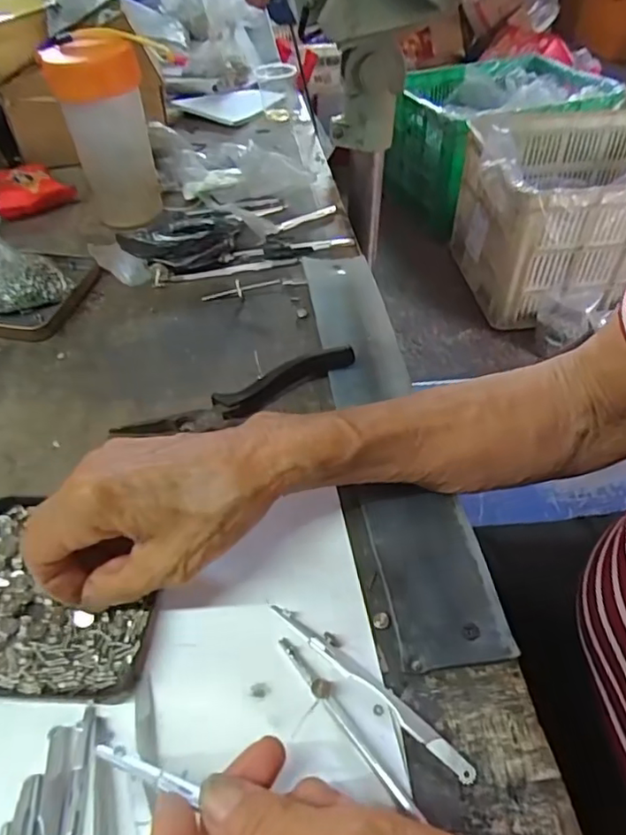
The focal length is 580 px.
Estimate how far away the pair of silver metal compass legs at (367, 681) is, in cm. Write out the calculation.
Edge pixels: (283, 608), (476, 780)
Actual size ≈ 10.7 cm
Size in the image = sqrt((476 - 283)^2 + (780 - 608)^2) = 259 px
Depth = focal length * actual size / size in the image = 580 * 10.7 / 259 = 24.0 cm
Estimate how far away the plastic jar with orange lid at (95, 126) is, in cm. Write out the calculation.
Edge pixels: (77, 30), (152, 220)
Actual size ≈ 17.4 cm
Size in the image = sqrt((152 - 77)^2 + (220 - 30)^2) = 204 px
Depth = focal length * actual size / size in the image = 580 * 17.4 / 204 = 49.5 cm
